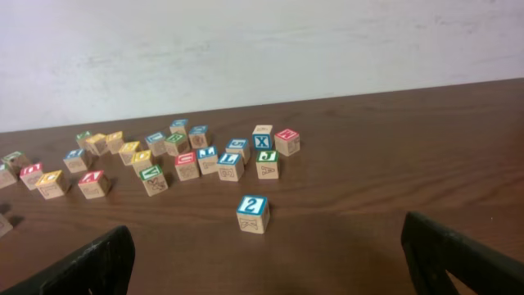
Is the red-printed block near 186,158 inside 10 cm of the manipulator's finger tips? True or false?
False
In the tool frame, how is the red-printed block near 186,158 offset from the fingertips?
11.3 cm to the left, then 11.4 cm down, then 28.8 cm forward
